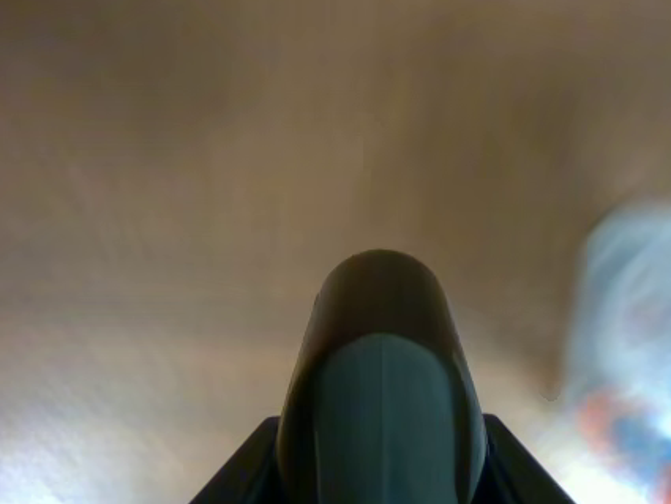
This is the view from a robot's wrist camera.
[request] What is the distance between the camera and pixel <596, 501>?
[reply] Around 10.1 in.
[request] Depth estimate for pixel <592, 288>, please.
[reply] Around 9.8 in.
[request] Estimate the camera's range to pixel <607, 406>.
[reply] Around 10.0 in.
[request] Depth estimate for pixel <504, 356>, please.
[reply] Around 10.0 in.
